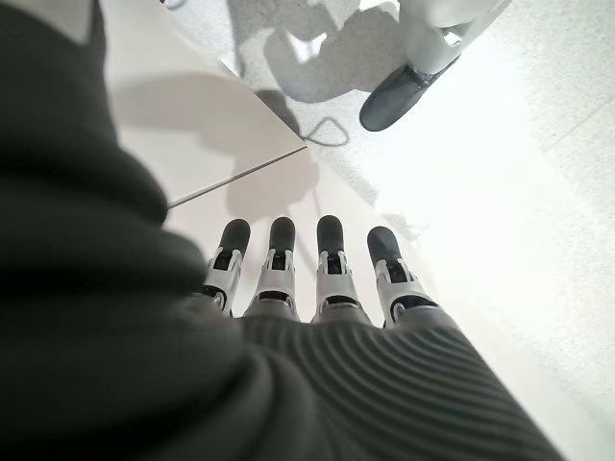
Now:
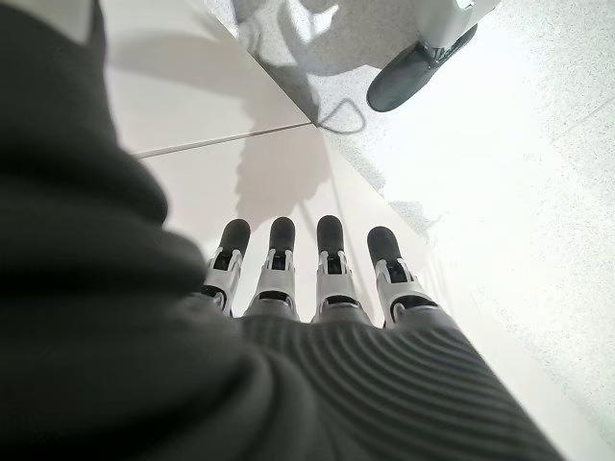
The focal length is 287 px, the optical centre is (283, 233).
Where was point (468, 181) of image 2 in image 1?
[463, 194]
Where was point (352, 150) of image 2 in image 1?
[347, 169]
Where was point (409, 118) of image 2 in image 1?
[402, 136]
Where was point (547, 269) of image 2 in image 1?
[547, 276]
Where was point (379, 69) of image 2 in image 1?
[369, 92]
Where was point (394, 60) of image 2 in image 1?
[384, 82]
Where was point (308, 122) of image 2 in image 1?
[303, 146]
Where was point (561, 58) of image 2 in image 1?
[546, 72]
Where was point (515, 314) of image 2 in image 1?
[519, 323]
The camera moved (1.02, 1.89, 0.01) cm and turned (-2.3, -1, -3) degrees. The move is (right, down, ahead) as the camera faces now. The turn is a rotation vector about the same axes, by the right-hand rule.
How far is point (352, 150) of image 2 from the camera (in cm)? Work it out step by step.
In image 1: (347, 169)
Lens distortion: small
With the camera's turn undone = (347, 169) rotated by (2.3, 1, 3) degrees = (357, 160)
Shift in y = 160 - 150 = 10 px
Pixels from centre = 160 - 233 = -73 px
Depth = (focal length · move down - pixels from centre · move ahead) / shift = (287 · 1.89 - (-73) · 0.01) / 10 = (542.43 - (-0.73)) / 10 = 543.16 / 10 = 54.3 cm
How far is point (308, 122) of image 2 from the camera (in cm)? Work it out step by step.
In image 1: (303, 146)
Lens distortion: small
With the camera's turn undone = (303, 146) rotated by (2.3, 1, 3) degrees = (313, 134)
Shift in y = 134 - 122 = 12 px
Pixels from centre = 134 - 233 = -99 px
Depth = (focal length · move down - pixels from centre · move ahead) / shift = (287 · 1.89 - (-99) · 0.01) / 12 = (542.43 - (-0.99)) / 12 = 543.42 / 12 = 45.3 cm
